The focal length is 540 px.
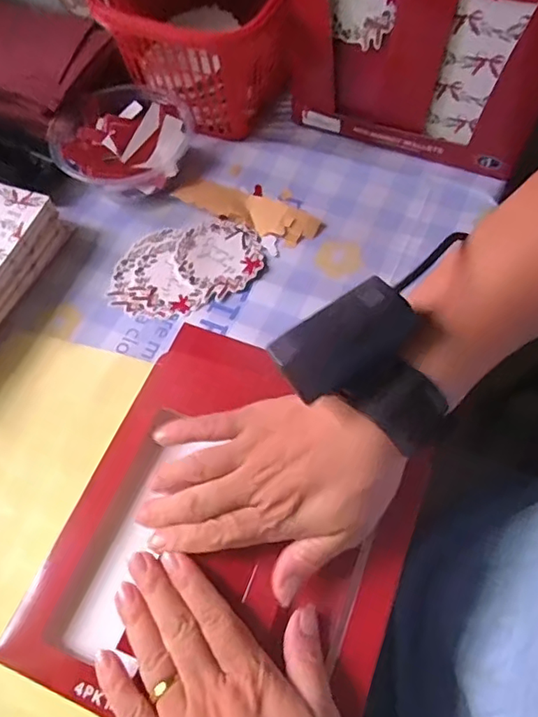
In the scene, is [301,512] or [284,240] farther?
[284,240]

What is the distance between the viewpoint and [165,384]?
374 millimetres

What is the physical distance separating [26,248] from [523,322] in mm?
345

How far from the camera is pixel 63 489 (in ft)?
1.190

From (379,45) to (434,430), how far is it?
301 millimetres

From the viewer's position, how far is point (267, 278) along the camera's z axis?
42.3 cm

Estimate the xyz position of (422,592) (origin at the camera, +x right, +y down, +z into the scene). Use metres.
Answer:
(0.123, 0.188, 0.438)

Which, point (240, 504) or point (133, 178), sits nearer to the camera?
point (240, 504)

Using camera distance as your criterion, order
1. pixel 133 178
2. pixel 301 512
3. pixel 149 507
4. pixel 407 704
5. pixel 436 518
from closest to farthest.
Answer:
pixel 301 512 → pixel 149 507 → pixel 407 704 → pixel 133 178 → pixel 436 518

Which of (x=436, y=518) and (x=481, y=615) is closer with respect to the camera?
(x=481, y=615)

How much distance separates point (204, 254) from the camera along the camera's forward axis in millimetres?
431

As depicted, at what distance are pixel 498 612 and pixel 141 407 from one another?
261 mm

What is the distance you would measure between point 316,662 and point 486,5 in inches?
16.18

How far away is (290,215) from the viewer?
442 mm

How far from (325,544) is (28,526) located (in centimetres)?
19.4

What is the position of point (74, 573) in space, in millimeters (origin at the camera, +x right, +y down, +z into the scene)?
(-119, 131, 332)

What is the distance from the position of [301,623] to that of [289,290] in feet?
0.763

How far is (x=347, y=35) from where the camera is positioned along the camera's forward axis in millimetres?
411

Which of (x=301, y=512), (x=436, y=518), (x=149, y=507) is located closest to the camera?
(x=301, y=512)

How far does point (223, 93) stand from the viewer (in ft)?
1.479

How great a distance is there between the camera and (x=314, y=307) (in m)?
0.408

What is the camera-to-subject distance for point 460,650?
347 mm

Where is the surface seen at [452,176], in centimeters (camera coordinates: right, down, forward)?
(15.8, -15.7, 46.7)
